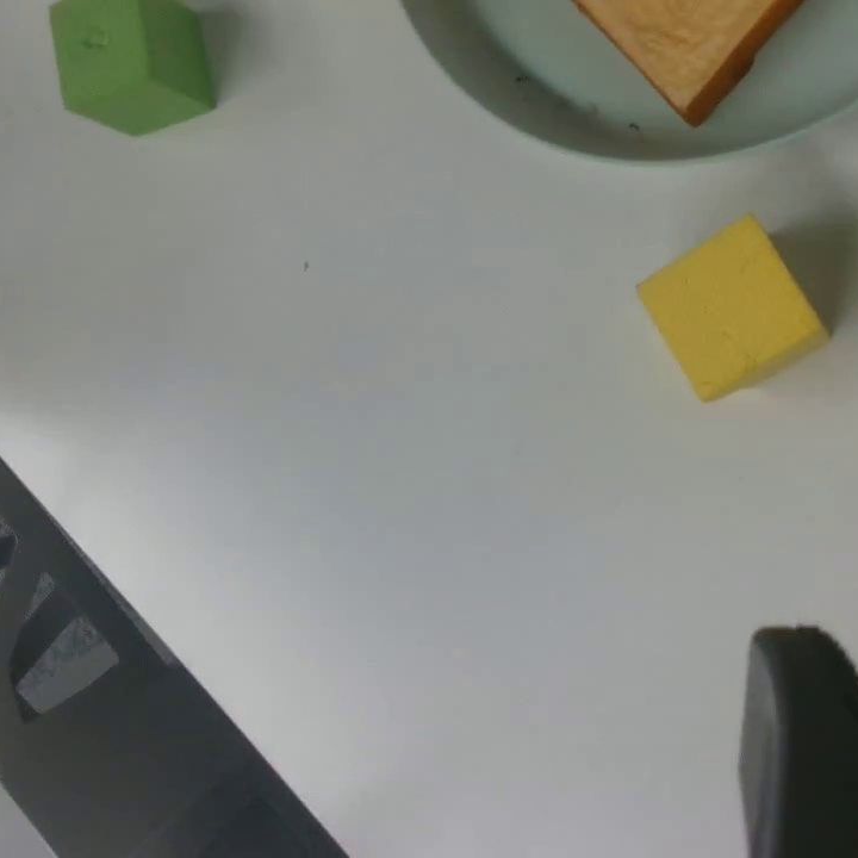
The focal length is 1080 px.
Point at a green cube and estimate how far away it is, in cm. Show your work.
Location: (134, 62)
Opposite edges: (57, 67), (210, 67)
Size in pixels = 210 - 57 = 153 px
True size ≈ 4.8 cm
Depth = focal length · true size / size in pixels = 1080 · 4.8 / 153 = 33.9 cm
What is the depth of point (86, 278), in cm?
38.7
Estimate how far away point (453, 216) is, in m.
0.338
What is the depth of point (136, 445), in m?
0.381
